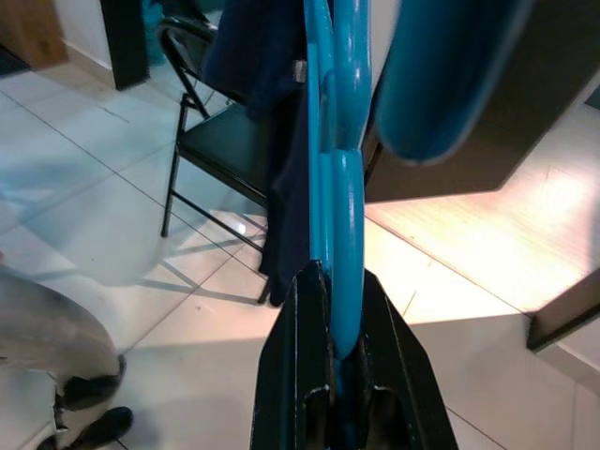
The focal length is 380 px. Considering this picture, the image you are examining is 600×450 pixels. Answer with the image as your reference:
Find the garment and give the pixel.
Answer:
(273,56)

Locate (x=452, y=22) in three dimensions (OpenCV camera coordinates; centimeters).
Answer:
(2.8, -3.5, 6.9)

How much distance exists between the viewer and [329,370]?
0.065m

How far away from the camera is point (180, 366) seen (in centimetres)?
91.7

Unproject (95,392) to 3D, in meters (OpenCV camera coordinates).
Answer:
(-0.309, 0.269, 0.576)

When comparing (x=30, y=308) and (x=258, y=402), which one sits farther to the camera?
(x=30, y=308)

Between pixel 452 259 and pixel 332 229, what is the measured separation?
1277 millimetres

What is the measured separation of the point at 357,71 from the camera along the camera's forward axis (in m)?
0.068

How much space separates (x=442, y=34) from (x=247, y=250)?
1142 millimetres

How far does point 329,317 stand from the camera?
0.237 ft

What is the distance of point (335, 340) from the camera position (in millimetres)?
70

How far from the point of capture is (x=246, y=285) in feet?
3.614

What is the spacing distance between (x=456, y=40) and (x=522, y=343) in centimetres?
122.3

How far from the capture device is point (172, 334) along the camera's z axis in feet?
3.176

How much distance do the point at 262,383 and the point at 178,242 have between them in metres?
1.163

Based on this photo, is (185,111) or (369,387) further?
(185,111)

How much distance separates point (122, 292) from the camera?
1029 millimetres

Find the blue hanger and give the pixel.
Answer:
[337, 187]

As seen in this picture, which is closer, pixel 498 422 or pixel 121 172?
pixel 498 422
